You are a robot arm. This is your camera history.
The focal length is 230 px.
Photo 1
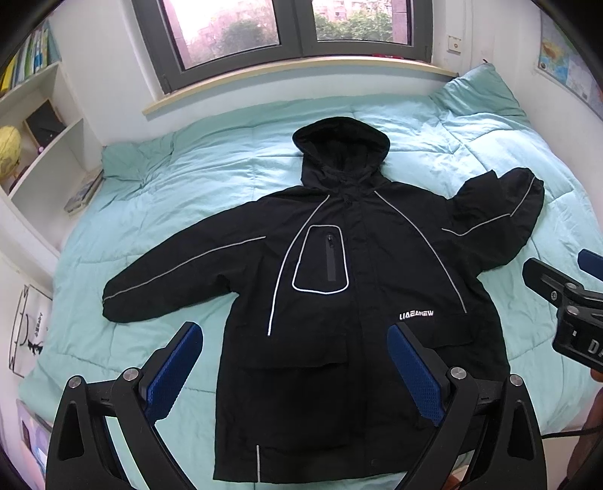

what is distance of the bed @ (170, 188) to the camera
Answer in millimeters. 619
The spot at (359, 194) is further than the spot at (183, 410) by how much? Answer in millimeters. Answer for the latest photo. 206
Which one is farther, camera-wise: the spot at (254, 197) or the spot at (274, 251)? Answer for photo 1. spot at (254, 197)
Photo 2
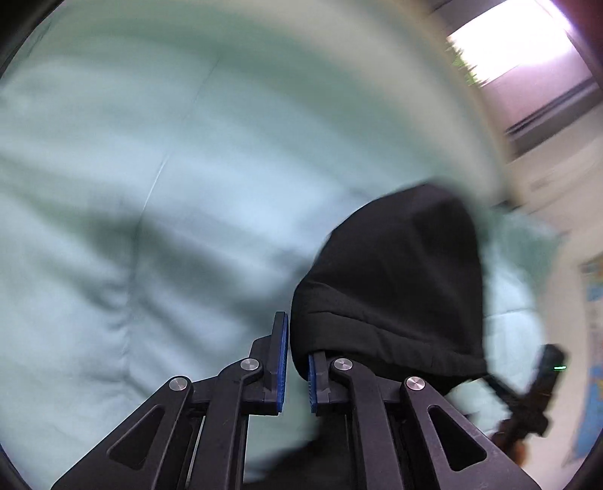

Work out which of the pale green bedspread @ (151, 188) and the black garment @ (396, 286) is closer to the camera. pale green bedspread
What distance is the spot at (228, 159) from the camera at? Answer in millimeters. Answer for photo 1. 640
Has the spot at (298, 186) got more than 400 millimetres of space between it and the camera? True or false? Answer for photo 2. false
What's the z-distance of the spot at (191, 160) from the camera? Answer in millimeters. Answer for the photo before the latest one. 681
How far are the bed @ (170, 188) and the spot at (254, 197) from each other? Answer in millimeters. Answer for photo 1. 310
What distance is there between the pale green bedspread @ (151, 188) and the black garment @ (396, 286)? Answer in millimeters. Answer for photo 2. 166
